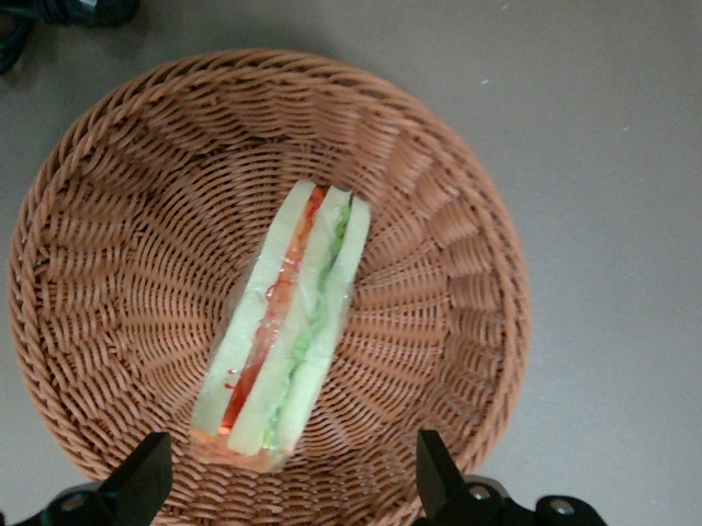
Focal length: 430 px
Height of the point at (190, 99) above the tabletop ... 4.7 cm
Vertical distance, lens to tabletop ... 27.7 cm
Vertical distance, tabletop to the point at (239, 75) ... 5.7 cm
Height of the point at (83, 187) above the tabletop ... 4.7 cm
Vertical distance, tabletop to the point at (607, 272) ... 0.0 cm
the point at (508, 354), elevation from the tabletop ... 5.5 cm
